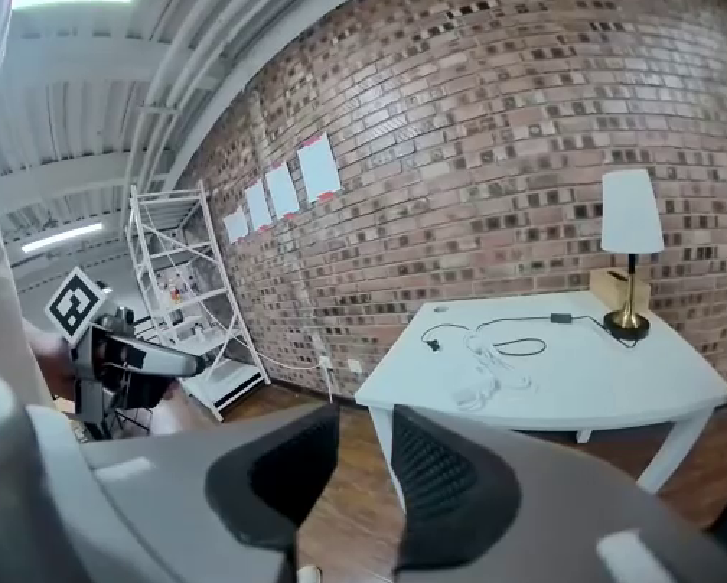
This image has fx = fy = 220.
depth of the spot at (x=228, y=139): 128cm
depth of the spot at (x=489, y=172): 67cm
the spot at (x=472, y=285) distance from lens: 83cm
